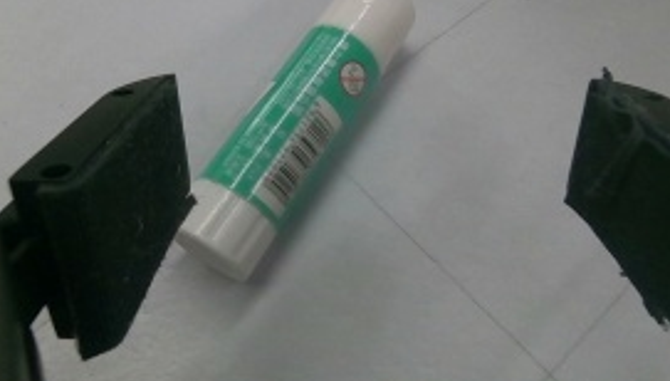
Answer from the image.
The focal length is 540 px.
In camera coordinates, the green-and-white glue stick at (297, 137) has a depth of 138 millimetres.
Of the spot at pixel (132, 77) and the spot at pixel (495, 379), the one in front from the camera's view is the spot at pixel (495, 379).
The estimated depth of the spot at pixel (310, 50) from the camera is 148 millimetres.
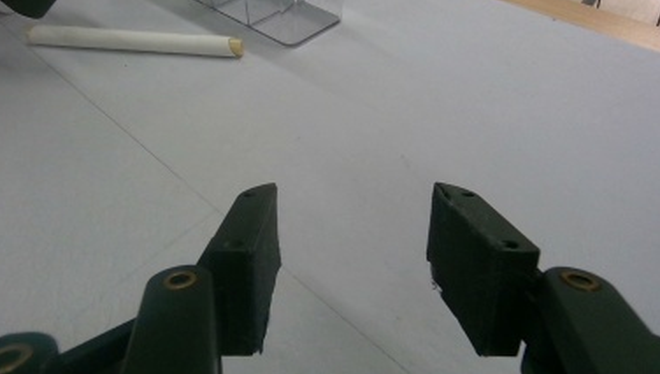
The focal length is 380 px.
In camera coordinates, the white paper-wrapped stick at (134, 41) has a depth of 250 millimetres.
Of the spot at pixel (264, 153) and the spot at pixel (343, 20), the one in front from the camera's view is the spot at pixel (264, 153).
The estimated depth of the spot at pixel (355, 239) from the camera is 169 millimetres.
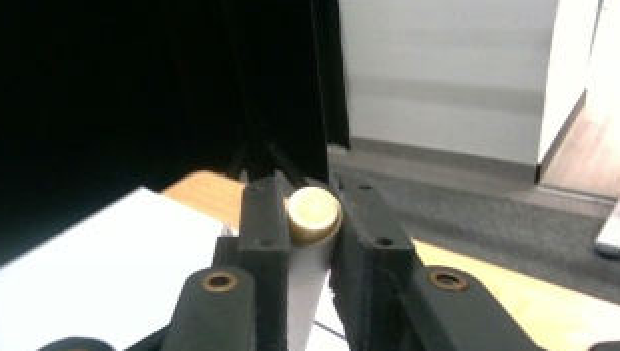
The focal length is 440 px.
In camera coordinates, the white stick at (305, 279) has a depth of 106 millimetres.
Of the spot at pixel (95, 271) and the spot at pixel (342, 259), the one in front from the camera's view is the spot at pixel (342, 259).
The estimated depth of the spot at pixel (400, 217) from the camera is 1546 millimetres.
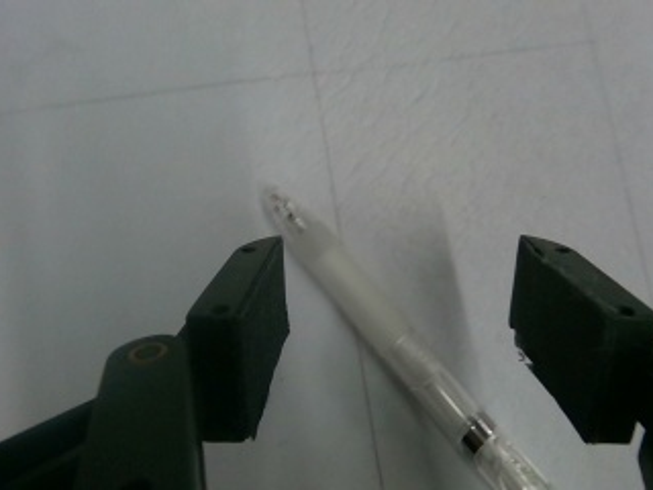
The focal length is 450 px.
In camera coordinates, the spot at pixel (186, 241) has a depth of 132 millimetres.
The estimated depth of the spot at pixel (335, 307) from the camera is 130 millimetres.
